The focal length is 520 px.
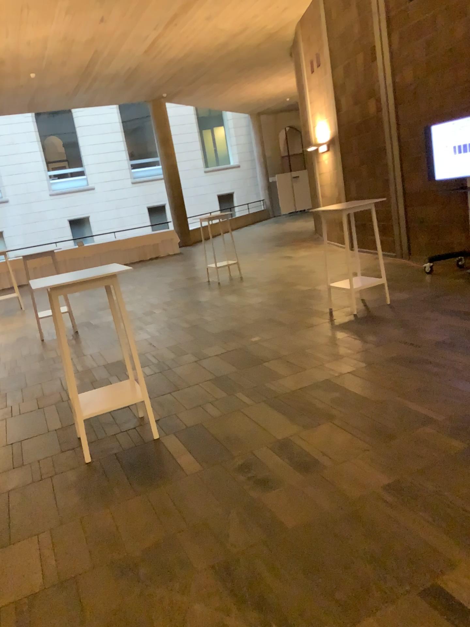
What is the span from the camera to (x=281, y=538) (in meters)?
2.30

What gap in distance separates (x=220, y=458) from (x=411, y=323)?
104 inches

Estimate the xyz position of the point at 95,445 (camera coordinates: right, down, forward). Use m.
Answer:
(-0.95, 0.95, 3.55)

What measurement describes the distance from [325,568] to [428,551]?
42 cm

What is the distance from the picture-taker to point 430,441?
113 inches

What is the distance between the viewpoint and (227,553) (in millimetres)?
2256

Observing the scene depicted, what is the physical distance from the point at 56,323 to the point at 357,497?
204 cm

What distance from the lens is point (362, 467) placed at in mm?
2730

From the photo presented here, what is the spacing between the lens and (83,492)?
2.97m

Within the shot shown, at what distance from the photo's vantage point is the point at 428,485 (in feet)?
8.17

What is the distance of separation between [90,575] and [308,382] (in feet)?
7.23

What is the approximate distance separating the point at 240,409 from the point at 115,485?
109cm

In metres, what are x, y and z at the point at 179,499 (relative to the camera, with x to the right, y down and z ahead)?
(-0.29, 1.02, 2.74)

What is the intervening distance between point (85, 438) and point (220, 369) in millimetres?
1382

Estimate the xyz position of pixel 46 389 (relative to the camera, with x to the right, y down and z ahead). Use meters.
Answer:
(-1.72, 0.76, 4.75)

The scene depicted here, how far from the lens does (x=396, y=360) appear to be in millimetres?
4145

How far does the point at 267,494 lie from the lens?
8.66ft

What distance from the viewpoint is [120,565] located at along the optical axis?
2303mm
